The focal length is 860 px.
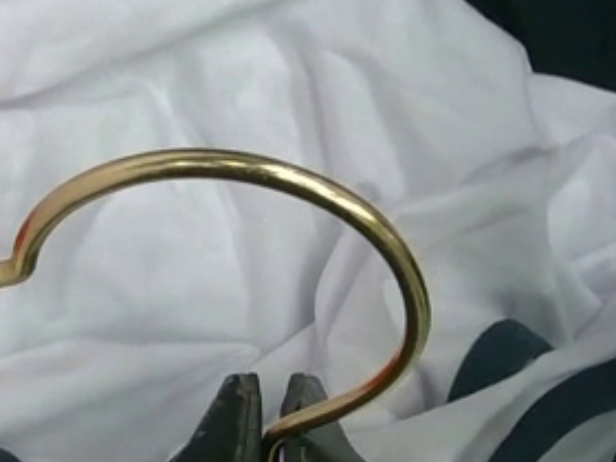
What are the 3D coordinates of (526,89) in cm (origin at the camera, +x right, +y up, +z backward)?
(7.0, 4.5, -28.2)

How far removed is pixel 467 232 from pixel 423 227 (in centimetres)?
1.7

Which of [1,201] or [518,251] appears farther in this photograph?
[518,251]

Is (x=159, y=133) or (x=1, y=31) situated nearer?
(x=1, y=31)

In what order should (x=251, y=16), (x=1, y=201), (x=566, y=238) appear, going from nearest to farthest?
(x=1, y=201)
(x=251, y=16)
(x=566, y=238)

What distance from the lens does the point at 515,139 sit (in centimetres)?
27.6

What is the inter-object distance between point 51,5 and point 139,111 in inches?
1.63

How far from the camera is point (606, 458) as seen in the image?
0.898 feet

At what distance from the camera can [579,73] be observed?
30.8 cm

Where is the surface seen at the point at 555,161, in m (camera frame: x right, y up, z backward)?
(0.081, 0.022, -0.289)

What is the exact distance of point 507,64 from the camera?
0.917 ft

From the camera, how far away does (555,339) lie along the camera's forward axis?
0.977 feet

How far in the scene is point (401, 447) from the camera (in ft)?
0.82

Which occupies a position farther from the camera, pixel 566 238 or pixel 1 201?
pixel 566 238

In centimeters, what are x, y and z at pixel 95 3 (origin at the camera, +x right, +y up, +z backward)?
(-5.9, 6.3, -23.9)

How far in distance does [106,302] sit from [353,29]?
0.12 m

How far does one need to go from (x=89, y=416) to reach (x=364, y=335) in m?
0.09

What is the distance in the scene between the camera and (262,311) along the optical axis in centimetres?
28.5

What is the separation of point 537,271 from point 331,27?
0.10 m

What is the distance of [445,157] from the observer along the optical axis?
268mm

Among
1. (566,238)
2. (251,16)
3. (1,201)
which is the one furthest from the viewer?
(566,238)

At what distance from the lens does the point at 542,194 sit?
0.27 metres

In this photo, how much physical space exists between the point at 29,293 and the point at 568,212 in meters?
0.18
